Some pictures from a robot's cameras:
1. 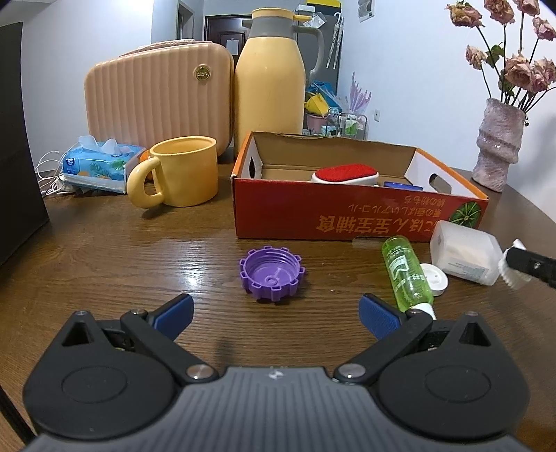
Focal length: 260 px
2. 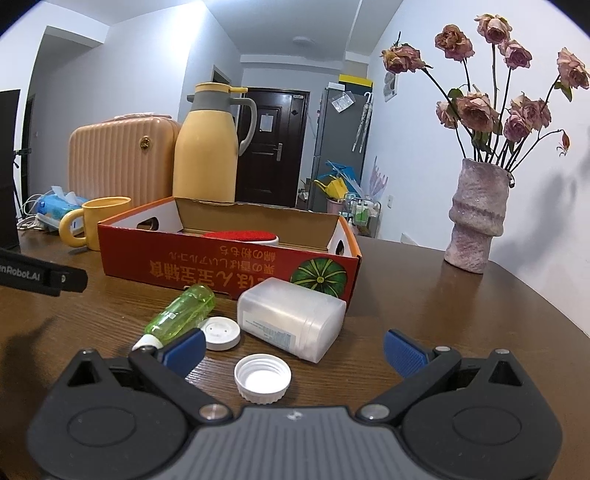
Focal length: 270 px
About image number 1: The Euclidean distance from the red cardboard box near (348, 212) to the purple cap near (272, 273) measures 10 centimeters.
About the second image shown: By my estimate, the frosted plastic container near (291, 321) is 22 centimeters from the camera.
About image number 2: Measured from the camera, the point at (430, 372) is 7 centimeters away.
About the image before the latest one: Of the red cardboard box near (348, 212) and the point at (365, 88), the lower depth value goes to the red cardboard box near (348, 212).
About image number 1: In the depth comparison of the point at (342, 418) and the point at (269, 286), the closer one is the point at (342, 418).
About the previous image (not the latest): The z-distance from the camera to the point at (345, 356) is 17 centimeters.
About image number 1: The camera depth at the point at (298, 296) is 22 centimeters.
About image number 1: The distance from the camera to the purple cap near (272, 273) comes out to 23 centimeters.
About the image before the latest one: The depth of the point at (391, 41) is 129 centimeters.
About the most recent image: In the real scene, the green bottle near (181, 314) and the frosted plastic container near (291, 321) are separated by 9 centimeters, point to point.
